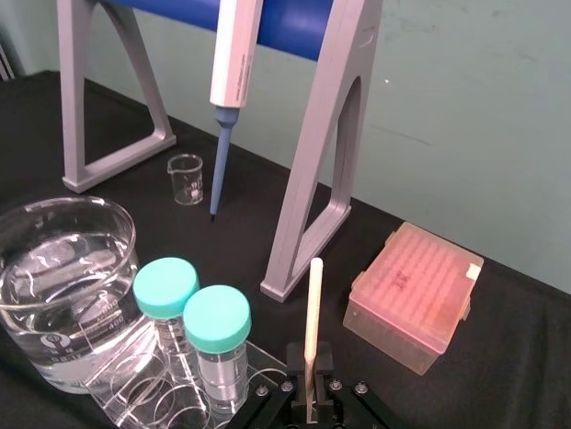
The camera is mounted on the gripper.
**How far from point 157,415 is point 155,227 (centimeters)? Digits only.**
21

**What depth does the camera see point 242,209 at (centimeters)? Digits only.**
44

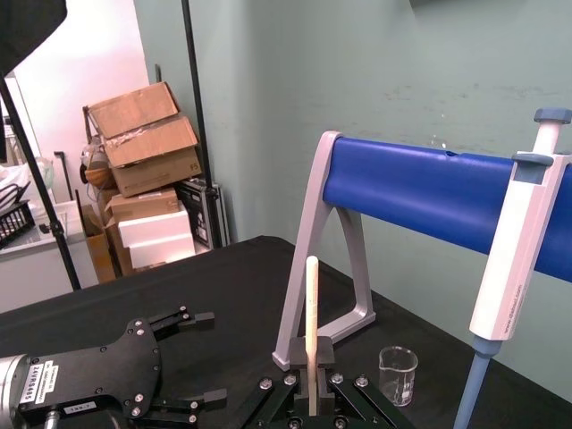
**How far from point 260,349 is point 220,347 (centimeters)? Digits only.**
6

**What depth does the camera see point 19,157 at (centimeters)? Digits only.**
157

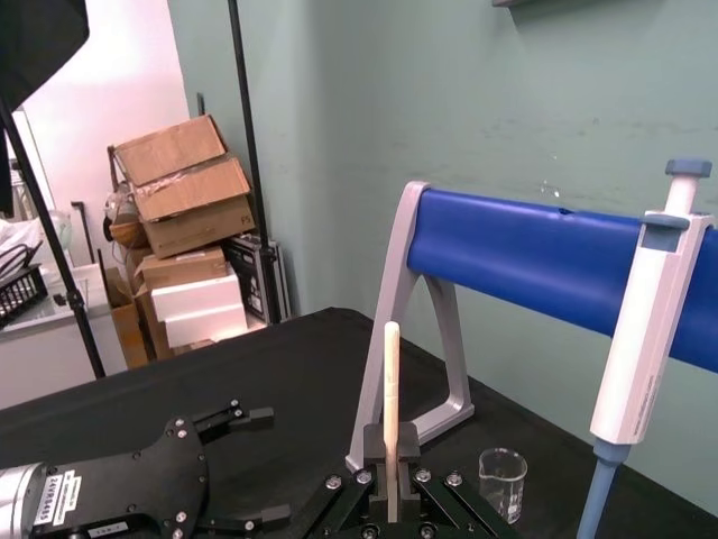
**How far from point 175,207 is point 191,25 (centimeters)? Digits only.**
100

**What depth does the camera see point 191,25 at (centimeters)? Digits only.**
201

